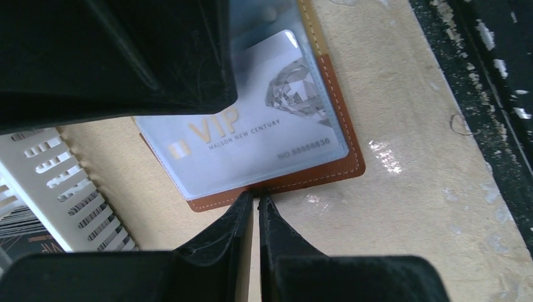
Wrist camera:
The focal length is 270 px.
How far should I advance the hand so its fingertips are level with the white-grey credit card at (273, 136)?
8 mm

How much lateral travel brings the tool tip in line with the white-grey credit card?
9 mm to the right

